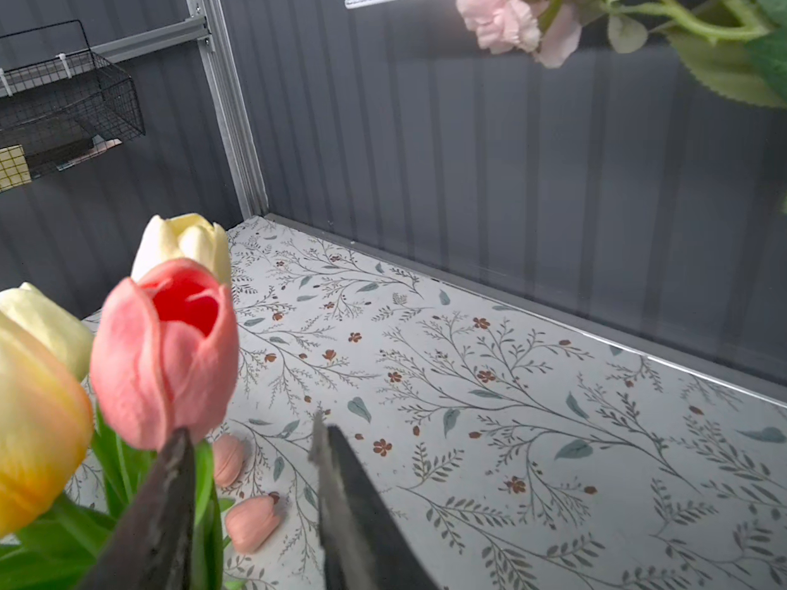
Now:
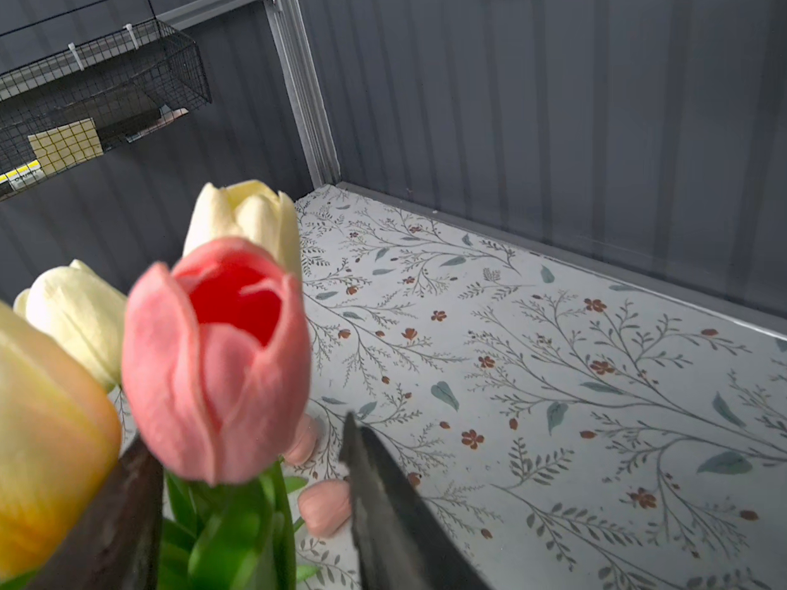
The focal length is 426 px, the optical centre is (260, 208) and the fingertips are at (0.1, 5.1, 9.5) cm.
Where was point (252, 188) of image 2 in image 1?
[192, 219]
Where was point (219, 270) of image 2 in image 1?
[172, 283]
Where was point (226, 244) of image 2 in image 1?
[177, 263]
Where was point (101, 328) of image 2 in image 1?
[52, 340]
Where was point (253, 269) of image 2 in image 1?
[197, 283]
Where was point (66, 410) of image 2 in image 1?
[57, 393]
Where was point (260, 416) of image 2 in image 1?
[202, 389]
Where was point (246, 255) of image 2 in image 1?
[193, 271]
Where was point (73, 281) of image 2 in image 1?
[25, 301]
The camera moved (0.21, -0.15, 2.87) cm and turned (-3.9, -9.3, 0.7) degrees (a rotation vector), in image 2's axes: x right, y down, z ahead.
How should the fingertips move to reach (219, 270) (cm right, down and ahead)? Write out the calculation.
In image 1: (172, 283)
Lens distortion: small, but non-square pixels can throw off triangulation
Depth ≈ 7.7 cm
Right of the camera = (x - centre x) × depth / focal length = (219 - 260) × 7.7 / 426 = -0.7 cm
Down from the camera = (y - centre y) × depth / focal length = (270 - 208) × 7.7 / 426 = 1.1 cm
Offset = (right, down, depth) - fingertips = (-0.7, 1.1, 7.7) - (0.1, 5.1, 9.5) = (-0.8, -4.0, -1.8) cm
If I closed now, would that point be between the fingertips? no
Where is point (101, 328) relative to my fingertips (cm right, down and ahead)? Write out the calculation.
In image 1: (52, 340)
Lens distortion: small
Corrected for the turn = (52, 340) rotated by (3.9, 9.3, -0.7) degrees = (136, 304)
Parallax in x = 136 - 101 = 35 px
Pixels from centre = 136 - 260 = -124 px
Depth = (focal length × move right - pixels from centre × move ahead) / parallax = (426 × 0.21 - (-124) × 2.87) / 35 = (89.46 - (-355.88)) / 35 = 445.34 / 35 = 12.7 cm
Right of the camera ≈ -4.7 cm
Down from the camera ≈ 3.3 cm
Offset = (right, down, depth) - fingertips = (-4.7, 3.3, 12.7) - (0.1, 5.1, 9.5) = (-4.8, -1.8, 3.2) cm
If I closed now, would that point be between the fingertips? no
